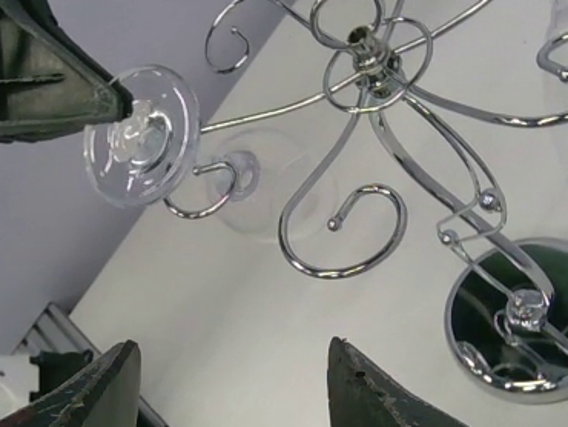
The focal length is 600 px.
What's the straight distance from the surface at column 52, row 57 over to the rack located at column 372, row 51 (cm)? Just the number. 15.4
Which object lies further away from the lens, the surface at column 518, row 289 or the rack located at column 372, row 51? surface at column 518, row 289
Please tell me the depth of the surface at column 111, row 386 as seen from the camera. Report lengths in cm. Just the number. 10.8
